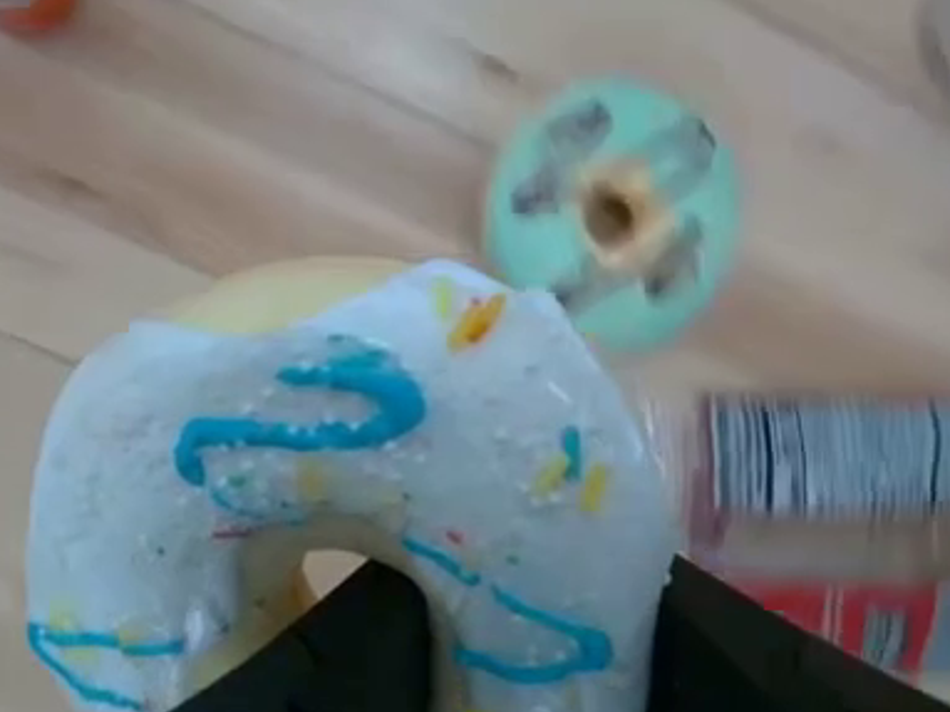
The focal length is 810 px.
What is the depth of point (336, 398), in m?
0.079
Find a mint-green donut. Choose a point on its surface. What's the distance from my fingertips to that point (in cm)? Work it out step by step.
Where the fingertips would meet: at (528, 563), depth ≈ 10.9 cm
Mint-green donut: at (613, 122), depth ≈ 25.1 cm
Forward = object depth − fingertip depth = 25.1 − 10.9 = 14.2 cm
Right of the fingertips ≈ 4.1 cm
Down from the fingertips ≈ -11.3 cm
Straight-line distance = √(forward² + right² + down²) = √(14.2² + 4.1² + (-11.3)²) = 18.6 cm
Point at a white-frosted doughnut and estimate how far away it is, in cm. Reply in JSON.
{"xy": [405, 432], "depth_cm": 7.9}
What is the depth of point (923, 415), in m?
0.293
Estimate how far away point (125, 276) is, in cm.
26.5
